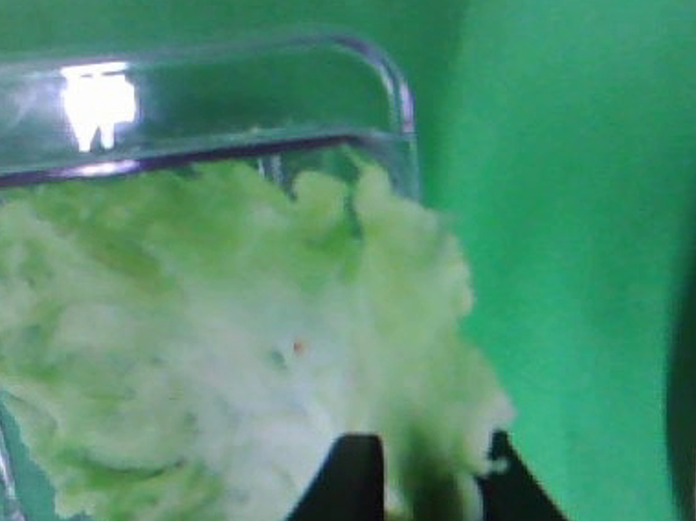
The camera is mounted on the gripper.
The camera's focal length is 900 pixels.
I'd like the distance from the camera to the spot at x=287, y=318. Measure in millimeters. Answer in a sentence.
Seen from the camera, the spot at x=287, y=318 lies at a depth of 143mm.
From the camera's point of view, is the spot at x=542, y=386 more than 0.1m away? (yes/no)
Yes
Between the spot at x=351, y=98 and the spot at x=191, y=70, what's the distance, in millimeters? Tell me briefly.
Straight-line distance, the spot at x=351, y=98 to the spot at x=191, y=70: 28mm.
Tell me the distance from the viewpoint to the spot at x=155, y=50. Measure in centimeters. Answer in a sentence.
The spot at x=155, y=50 sits 15.4cm from the camera.
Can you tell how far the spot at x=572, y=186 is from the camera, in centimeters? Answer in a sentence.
Seen from the camera, the spot at x=572, y=186 lies at a depth of 17.2cm.
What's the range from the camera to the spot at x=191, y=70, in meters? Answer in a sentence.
The spot at x=191, y=70 has a depth from the camera of 0.155m.
